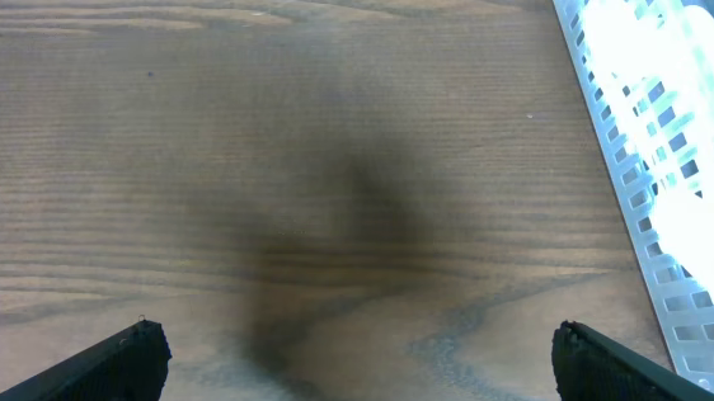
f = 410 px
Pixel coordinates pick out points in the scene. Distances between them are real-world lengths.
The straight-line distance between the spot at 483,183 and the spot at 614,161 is 7.5 cm.
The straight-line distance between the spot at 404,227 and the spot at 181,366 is 13.7 cm.
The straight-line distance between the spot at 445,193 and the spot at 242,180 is 11.9 cm.
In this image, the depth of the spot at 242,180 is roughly 24.3 cm.
